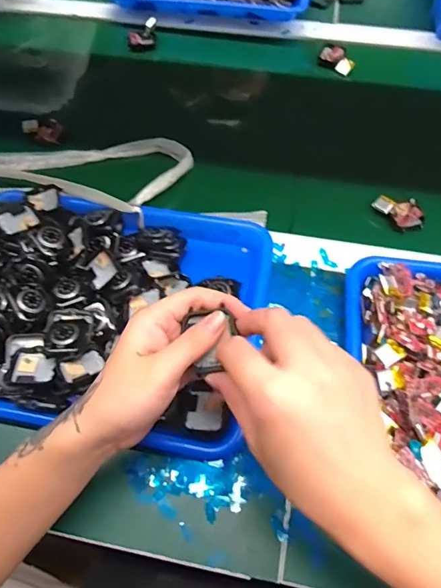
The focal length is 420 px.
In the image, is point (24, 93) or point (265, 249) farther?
point (24, 93)

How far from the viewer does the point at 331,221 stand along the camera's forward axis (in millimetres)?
506

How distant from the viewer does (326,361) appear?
0.238 m

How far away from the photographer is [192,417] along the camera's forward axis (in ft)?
1.207

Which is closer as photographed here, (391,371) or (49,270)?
(391,371)

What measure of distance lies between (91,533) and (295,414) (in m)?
0.237

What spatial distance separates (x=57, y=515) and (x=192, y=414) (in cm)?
12.7

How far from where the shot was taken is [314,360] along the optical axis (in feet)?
0.765

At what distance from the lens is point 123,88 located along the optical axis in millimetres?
970

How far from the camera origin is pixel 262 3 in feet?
2.165

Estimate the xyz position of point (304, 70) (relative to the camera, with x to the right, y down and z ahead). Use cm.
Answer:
(13.0, -34.6, 66.1)

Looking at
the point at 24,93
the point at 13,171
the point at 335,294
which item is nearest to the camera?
the point at 335,294

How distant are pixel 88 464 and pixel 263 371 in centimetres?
15.6

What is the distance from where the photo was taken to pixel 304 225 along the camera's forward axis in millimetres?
504

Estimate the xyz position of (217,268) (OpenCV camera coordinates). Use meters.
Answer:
(-0.004, -0.028, 0.462)

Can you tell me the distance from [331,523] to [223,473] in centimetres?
15.8

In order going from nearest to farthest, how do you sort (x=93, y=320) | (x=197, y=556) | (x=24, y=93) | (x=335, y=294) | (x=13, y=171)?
(x=197, y=556) → (x=93, y=320) → (x=335, y=294) → (x=13, y=171) → (x=24, y=93)

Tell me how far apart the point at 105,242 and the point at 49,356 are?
0.139 meters

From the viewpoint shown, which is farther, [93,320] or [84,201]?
[84,201]

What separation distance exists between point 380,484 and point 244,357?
0.324 ft

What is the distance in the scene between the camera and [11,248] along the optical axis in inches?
17.79

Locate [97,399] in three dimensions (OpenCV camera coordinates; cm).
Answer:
(-8.0, 6.9, 27.6)

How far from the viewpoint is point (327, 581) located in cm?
33.3
